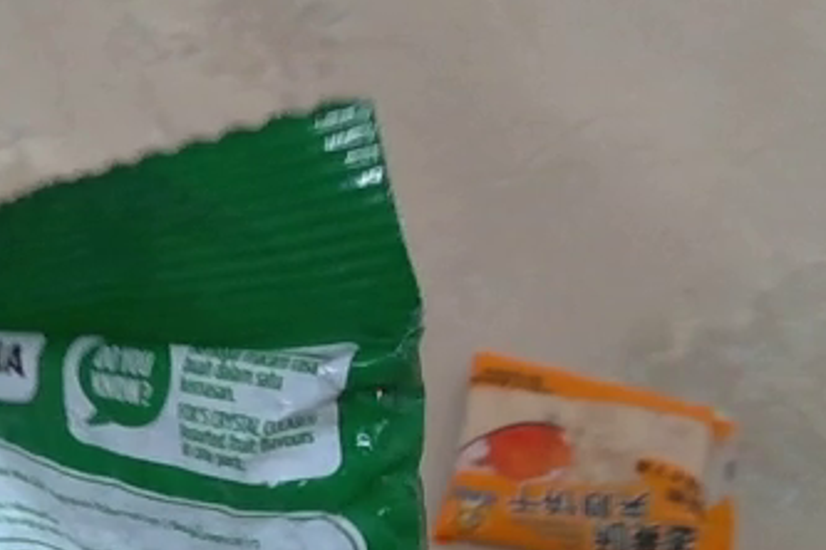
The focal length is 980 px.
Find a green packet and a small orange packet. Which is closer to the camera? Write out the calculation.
Green packet: pixel (152, 362), depth ≈ 8.5 cm
Small orange packet: pixel (589, 471), depth ≈ 33.6 cm
Depths: 8.5 < 33.6
Closer to the camera: green packet
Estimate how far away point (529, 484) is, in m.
0.336
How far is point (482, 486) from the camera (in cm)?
33.8
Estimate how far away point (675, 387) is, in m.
0.372
